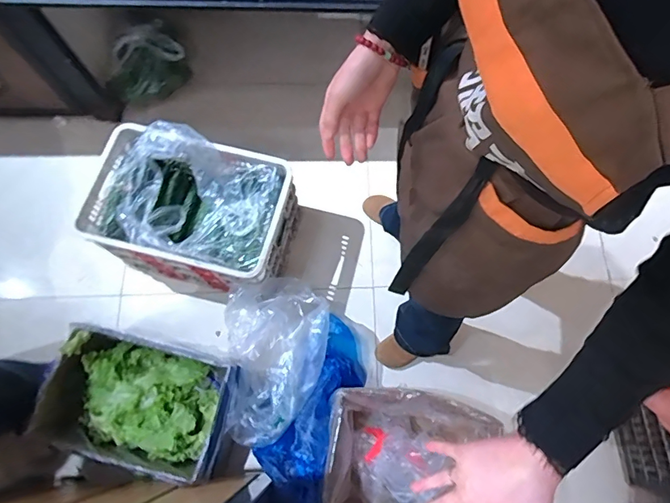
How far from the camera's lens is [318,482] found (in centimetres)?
109.4

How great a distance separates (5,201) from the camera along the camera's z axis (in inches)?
68.40

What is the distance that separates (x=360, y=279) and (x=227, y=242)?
0.466 meters

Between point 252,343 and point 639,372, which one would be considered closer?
point 639,372

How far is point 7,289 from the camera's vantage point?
5.267 feet

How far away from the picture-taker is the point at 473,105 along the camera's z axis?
1.098 feet

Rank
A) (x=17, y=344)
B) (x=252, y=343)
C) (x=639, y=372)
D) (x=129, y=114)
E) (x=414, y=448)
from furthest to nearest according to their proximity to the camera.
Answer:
(x=129, y=114) > (x=17, y=344) > (x=252, y=343) > (x=414, y=448) > (x=639, y=372)

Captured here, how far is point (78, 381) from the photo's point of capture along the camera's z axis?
1.237 m

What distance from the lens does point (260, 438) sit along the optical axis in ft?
3.778

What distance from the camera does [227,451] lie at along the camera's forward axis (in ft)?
4.463

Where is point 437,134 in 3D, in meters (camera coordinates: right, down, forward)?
(0.120, -0.137, 0.519)

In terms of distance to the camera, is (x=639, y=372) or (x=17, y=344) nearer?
(x=639, y=372)

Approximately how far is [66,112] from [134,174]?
2.091 feet

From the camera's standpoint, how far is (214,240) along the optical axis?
1.322 metres

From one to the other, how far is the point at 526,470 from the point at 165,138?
4.069 feet

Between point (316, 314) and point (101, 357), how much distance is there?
57.9 centimetres

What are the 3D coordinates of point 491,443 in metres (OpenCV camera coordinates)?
(0.166, 0.203, 0.466)

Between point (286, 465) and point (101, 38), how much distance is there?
4.966 feet

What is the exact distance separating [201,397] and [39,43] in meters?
1.082

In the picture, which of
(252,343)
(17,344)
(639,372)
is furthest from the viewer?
(17,344)

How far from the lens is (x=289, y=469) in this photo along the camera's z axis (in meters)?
1.148

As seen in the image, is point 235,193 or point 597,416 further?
point 235,193

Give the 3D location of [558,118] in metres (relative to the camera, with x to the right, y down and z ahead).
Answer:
(0.130, -0.077, 0.253)
